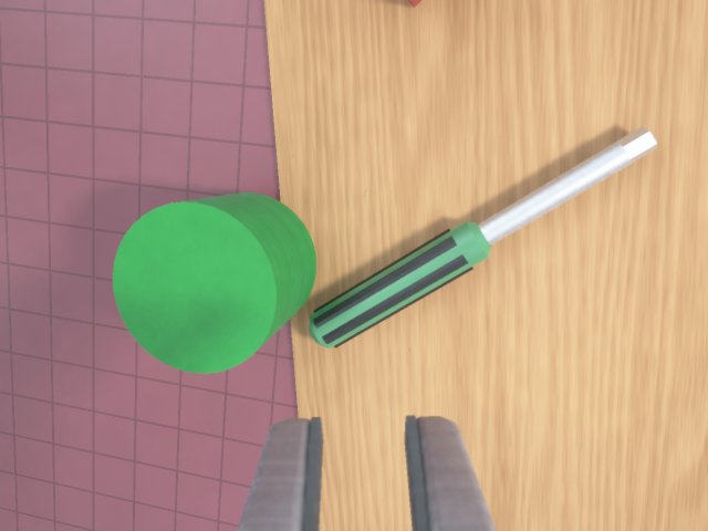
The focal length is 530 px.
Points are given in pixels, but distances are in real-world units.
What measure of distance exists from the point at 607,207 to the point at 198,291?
153mm

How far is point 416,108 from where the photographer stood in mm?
206

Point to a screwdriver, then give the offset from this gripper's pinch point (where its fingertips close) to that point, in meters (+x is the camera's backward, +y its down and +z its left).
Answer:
(461, 248), offset (-0.093, -0.038, -0.038)

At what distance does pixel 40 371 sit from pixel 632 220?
27.9cm

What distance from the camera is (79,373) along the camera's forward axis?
0.859 ft

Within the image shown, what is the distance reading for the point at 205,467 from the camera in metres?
0.26

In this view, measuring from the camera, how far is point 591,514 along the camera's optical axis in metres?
0.22

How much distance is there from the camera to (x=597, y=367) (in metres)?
0.21

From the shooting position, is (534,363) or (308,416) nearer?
(534,363)

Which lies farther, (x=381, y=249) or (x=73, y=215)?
(x=73, y=215)

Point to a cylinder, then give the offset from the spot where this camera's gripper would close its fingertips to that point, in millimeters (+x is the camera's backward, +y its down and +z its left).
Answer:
(212, 279), offset (-75, -27, 49)

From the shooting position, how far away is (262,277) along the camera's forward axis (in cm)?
17.5

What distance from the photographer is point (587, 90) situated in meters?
0.19

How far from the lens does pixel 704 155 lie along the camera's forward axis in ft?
0.62

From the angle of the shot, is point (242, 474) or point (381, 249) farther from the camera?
point (242, 474)

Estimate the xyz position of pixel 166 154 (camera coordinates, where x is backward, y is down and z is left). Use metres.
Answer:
(-0.231, -0.048, 0.082)

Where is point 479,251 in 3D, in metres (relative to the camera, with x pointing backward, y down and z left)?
(-0.196, -0.005, -0.046)

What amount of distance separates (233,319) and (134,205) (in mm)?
94

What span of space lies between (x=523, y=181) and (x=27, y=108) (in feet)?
0.72
